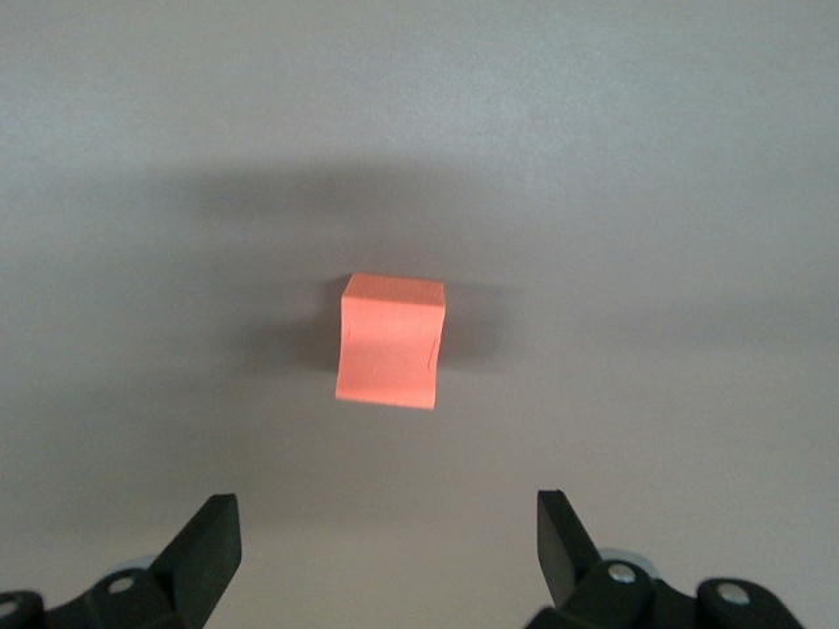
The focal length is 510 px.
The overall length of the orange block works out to 78 millimeters.
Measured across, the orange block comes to 55 millimeters.
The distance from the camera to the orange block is 291 millimeters.
